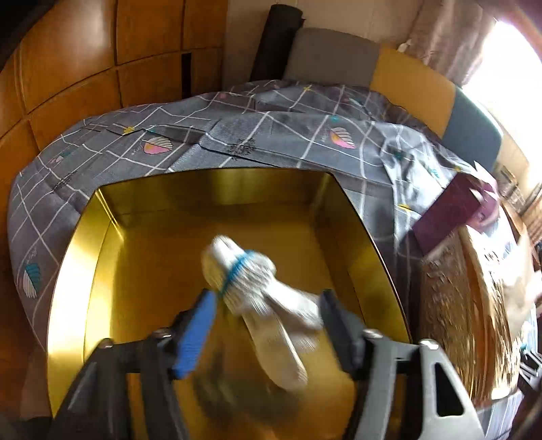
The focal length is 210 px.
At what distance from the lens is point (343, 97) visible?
1.703ft

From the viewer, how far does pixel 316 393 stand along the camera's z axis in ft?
0.43

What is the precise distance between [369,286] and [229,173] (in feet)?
0.58

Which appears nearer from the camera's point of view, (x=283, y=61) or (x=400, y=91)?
(x=400, y=91)

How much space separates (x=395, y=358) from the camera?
0.181 feet

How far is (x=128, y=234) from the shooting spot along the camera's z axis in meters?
0.20

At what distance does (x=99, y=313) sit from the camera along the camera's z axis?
0.479 ft

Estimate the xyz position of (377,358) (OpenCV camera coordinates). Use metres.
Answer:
(0.040, 0.043, 0.057)

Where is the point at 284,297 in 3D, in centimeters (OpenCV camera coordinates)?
(1.3, 4.3, 14.1)

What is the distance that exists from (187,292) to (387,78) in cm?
98.7

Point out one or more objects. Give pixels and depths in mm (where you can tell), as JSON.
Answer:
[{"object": "tissue box", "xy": [464, 305]}, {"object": "gold tray", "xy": [210, 190], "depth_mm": 220}]

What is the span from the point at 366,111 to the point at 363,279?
58.9cm

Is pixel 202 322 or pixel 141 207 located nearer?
pixel 202 322

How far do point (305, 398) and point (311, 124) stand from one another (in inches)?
17.30

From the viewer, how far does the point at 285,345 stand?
0.13m

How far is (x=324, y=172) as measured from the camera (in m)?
0.22

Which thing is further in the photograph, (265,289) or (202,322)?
(265,289)

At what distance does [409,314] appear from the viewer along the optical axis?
0.576ft
